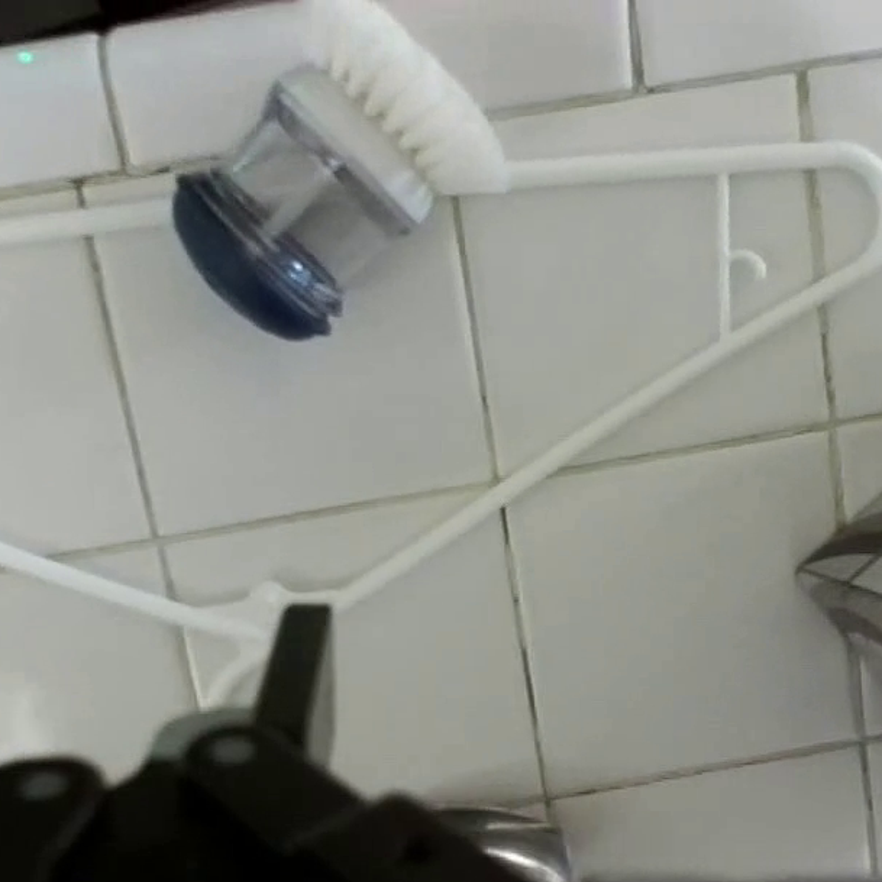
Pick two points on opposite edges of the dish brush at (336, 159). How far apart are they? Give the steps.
Actual size: about 8.1 cm
Edge pixels: (208, 283), (438, 63)
Size in the image = sqrt((438 - 208)^2 + (283 - 63)^2) = 318 px
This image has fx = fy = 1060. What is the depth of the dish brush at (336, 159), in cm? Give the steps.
Depth = focal length * actual size / size in the image = 1060 * 8.1 / 318 = 27.0 cm
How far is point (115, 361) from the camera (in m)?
0.330
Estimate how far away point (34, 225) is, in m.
0.320
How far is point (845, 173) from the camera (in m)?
0.333
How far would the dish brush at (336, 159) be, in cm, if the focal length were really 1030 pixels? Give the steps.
Depth = focal length * actual size / size in the image = 1030 * 8.1 / 318 = 26.2 cm
